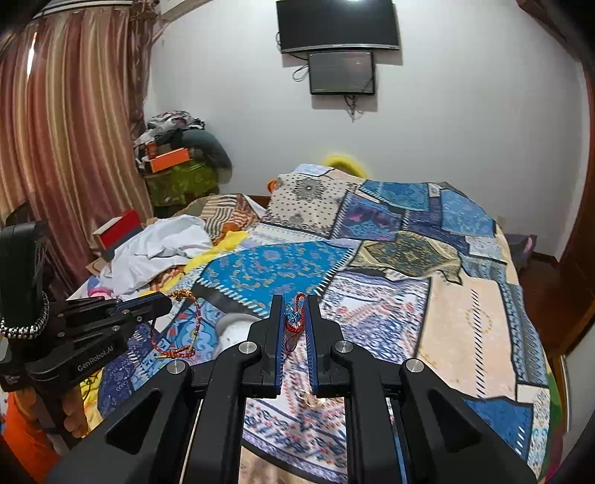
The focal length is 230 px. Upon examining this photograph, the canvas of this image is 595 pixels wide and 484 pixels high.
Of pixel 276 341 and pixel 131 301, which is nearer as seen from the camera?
pixel 276 341

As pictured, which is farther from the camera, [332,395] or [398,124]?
[398,124]

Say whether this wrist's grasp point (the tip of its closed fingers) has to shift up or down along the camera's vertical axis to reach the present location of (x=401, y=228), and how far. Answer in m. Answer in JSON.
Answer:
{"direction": "up", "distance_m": 0.090}

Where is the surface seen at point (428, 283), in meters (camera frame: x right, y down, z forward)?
(0.213, 0.057, 0.304)

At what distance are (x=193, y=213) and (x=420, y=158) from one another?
1375mm

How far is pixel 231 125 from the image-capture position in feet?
5.029

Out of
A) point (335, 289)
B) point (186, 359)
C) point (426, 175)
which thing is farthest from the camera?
point (426, 175)

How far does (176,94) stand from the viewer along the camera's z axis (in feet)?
4.933

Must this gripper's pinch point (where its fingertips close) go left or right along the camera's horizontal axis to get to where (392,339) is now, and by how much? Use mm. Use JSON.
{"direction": "right", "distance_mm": 119}

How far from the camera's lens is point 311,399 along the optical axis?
0.192 metres

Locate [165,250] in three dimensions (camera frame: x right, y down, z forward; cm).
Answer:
(-44.3, 1.4, 73.4)

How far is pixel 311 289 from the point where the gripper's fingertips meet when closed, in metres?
0.240

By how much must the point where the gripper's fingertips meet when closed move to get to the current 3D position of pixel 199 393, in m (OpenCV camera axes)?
(-0.032, 0.014, -0.067)

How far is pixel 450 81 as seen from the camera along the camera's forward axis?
2.723 feet

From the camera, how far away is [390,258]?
0.439 metres

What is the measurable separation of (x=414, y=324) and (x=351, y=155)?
1.341 m

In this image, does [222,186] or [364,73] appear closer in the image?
[364,73]

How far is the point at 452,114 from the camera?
0.948 metres

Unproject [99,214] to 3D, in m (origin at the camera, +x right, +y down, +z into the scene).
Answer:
(-1.443, -0.244, 1.286)

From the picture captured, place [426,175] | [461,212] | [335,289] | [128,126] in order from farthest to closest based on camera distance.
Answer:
1. [128,126]
2. [426,175]
3. [461,212]
4. [335,289]

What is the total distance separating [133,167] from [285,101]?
49.30 inches

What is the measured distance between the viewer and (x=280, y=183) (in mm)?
726

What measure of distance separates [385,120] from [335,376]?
1471 mm

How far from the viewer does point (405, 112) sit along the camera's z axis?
3.530ft

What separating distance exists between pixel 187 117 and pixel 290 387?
1.784 metres

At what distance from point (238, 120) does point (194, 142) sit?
0.365 metres

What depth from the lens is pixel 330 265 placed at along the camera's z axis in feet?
1.423
